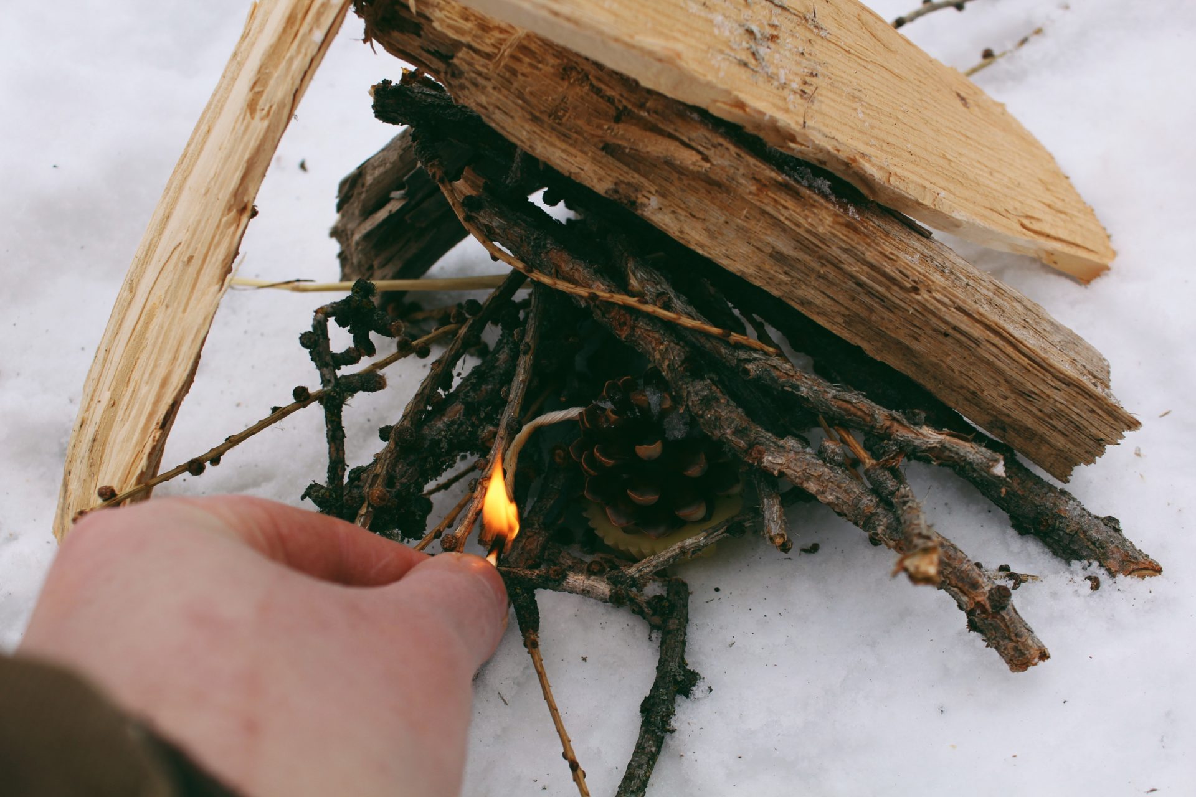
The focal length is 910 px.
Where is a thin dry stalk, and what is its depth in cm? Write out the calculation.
Pixel: (263, 424)
Edge pixels: (76, 517), (453, 324)
Apparent size = sqrt((453 - 76)^2 + (517 - 324)^2) = 424 px
Physical size ≈ 10.3 cm
Depth = focal length * physical size / apparent size = 910 * 10.3 / 424 = 22.1 cm
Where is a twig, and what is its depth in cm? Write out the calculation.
Pixel: (924, 408)
Edge pixels: (716, 271), (1157, 573)
Apparent size = sqrt((1157 - 716)^2 + (573 - 271)^2) = 534 px
Physical size ≈ 14.5 cm
Depth = focal length * physical size / apparent size = 910 * 14.5 / 534 = 24.7 cm
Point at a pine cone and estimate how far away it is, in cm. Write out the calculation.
Pixel: (650, 459)
Edge pixels: (598, 400), (703, 520)
Apparent size = sqrt((703 - 598)^2 + (520 - 400)^2) = 159 px
Physical size ≈ 4.3 cm
Depth = focal length * physical size / apparent size = 910 * 4.3 / 159 = 24.6 cm
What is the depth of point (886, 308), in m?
0.227
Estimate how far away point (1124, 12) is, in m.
0.359
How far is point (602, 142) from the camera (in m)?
0.209
